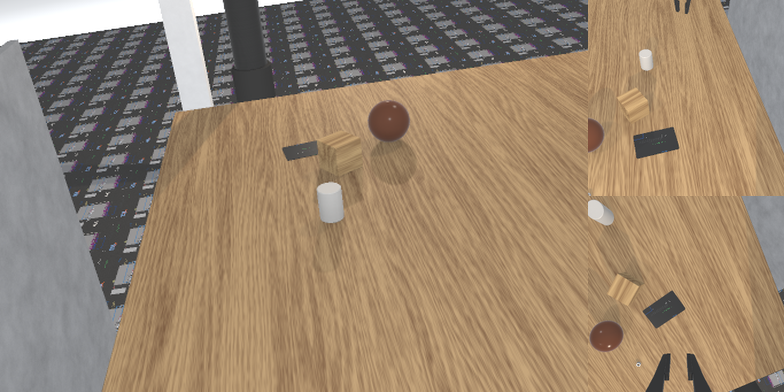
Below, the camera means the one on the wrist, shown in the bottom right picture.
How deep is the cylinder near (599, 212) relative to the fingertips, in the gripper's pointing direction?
9.1 inches
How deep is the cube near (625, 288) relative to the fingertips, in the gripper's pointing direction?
8.9 inches
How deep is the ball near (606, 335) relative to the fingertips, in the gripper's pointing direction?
8.2 inches
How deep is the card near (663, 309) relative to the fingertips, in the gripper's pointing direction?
10.6 inches
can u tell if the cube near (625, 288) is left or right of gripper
left
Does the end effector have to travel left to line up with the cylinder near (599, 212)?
yes
